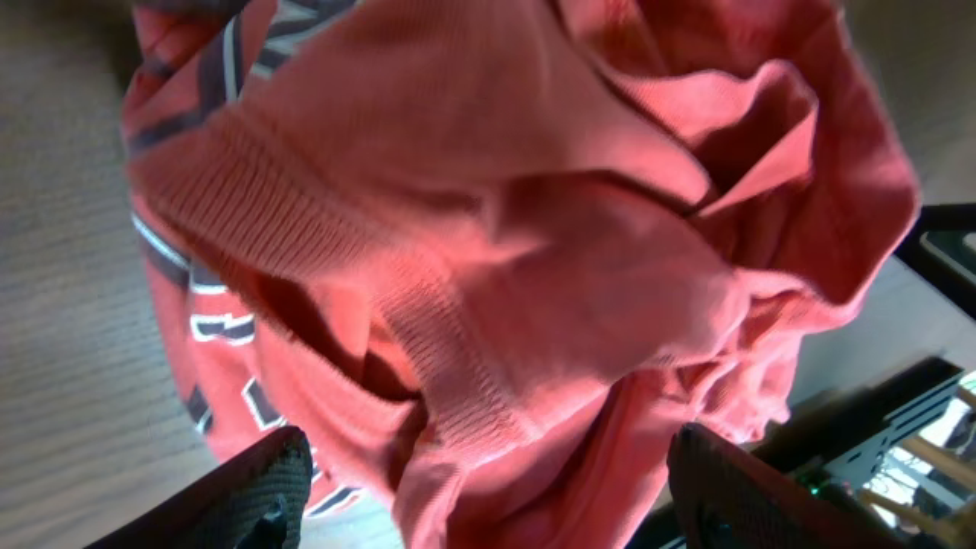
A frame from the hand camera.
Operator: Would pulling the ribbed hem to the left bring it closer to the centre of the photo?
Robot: no
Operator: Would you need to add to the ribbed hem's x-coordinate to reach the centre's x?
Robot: yes
